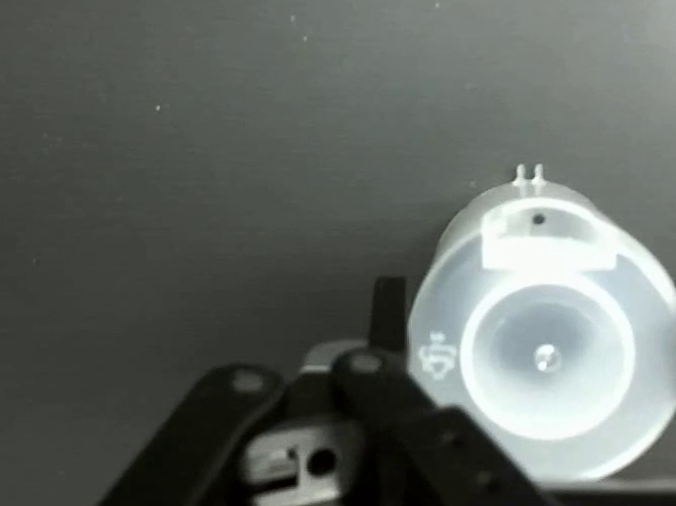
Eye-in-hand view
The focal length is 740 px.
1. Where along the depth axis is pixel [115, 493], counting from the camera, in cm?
9.4 cm.
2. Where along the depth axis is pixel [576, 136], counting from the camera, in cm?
19.1 cm.
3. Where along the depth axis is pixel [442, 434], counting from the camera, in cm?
9.6 cm.
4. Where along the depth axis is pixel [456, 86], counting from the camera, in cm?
19.4 cm.
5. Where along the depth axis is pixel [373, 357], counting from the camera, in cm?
12.3 cm.
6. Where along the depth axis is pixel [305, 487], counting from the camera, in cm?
11.9 cm.
